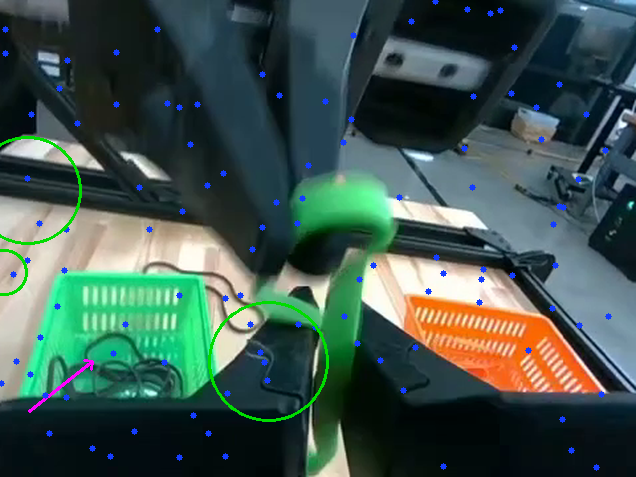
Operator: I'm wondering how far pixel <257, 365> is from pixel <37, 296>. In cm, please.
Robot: 38.4 cm
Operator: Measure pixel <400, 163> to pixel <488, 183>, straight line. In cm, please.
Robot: 80.6 cm
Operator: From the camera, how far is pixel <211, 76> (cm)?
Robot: 6.8 cm
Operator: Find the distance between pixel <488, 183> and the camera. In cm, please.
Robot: 389.6 cm
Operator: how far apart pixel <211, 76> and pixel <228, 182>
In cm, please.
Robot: 1.8 cm
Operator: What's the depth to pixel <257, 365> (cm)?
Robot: 6.6 cm
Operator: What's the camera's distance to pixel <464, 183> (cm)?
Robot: 372.9 cm
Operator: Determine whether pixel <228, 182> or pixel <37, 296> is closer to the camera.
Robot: pixel <228, 182>
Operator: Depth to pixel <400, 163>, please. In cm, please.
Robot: 376.9 cm
